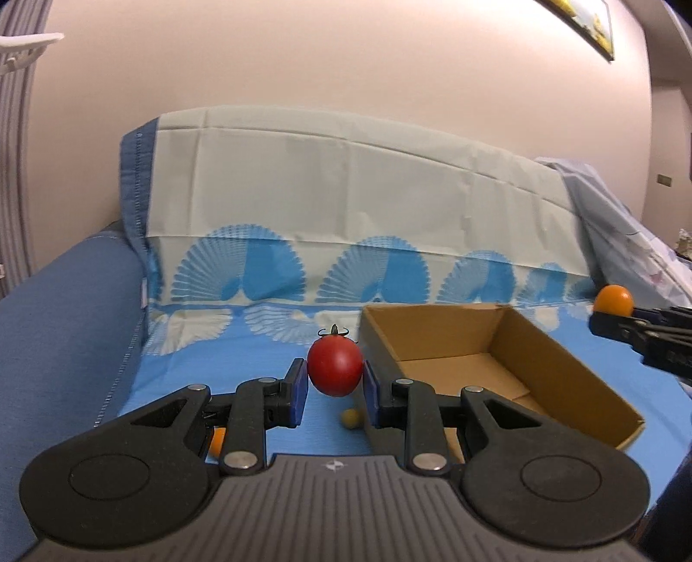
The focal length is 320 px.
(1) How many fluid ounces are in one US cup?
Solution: There are 8 US fluid ounces in one US cup.
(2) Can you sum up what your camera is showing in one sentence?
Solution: A black gripper holds a small red tomato in front of a sofa covered with a blue and white shell-patterned cloth, with an open box and a few other round items nearby.
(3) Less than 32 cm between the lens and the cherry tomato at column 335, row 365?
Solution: Yes
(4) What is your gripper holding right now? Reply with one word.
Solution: Tomato
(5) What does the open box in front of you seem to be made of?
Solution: Brown cardboard
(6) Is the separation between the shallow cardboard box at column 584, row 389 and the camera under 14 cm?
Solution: No
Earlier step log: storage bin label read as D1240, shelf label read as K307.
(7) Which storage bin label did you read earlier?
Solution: D1240
